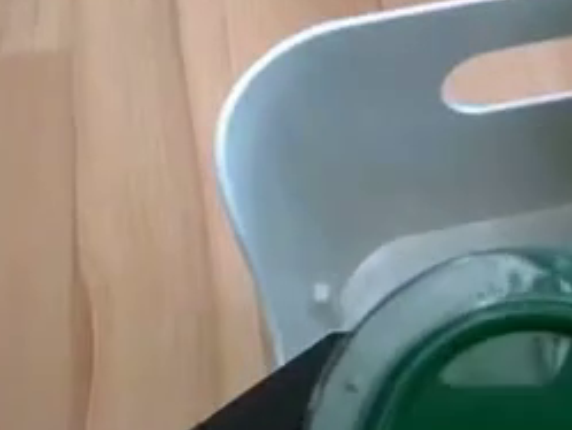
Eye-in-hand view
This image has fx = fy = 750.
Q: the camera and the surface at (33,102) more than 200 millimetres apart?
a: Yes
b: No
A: a
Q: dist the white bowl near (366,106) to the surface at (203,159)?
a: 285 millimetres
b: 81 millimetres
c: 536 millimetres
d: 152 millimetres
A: b
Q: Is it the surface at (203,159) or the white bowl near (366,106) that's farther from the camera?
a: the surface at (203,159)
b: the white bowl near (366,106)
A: a
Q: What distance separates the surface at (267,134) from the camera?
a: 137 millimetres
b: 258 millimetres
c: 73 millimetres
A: a
